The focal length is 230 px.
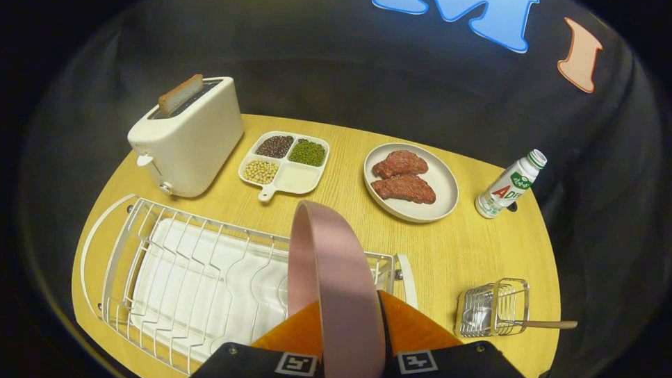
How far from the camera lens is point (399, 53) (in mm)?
384

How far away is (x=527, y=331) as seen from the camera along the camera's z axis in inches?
8.49

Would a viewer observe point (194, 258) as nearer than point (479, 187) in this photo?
Yes

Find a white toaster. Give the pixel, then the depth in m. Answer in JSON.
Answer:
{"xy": [188, 138], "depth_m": 0.279}

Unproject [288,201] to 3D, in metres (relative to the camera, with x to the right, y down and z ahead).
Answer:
(-0.078, 0.022, 0.370)

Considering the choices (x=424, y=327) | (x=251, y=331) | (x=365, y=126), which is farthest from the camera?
(x=365, y=126)

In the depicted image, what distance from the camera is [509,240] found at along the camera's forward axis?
35.9 cm

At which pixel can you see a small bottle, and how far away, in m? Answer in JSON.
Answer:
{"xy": [510, 185], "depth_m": 0.319}

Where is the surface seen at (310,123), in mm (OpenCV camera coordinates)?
(-63, -185, 536)

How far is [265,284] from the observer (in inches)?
10.64

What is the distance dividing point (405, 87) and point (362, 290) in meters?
0.494

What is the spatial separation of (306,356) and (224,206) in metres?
0.336

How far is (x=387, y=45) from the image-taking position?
14.69 inches

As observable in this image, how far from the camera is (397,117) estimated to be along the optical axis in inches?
20.12

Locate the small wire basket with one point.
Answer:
[494, 307]

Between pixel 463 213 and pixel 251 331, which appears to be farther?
pixel 463 213

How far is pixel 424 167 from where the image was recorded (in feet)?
1.447

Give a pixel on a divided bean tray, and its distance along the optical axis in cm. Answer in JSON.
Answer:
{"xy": [285, 162], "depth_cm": 40.3}

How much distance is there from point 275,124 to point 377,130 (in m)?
0.251

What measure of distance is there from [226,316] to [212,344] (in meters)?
0.057

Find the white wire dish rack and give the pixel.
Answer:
(185, 281)

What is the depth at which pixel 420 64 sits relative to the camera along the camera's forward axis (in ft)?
1.294
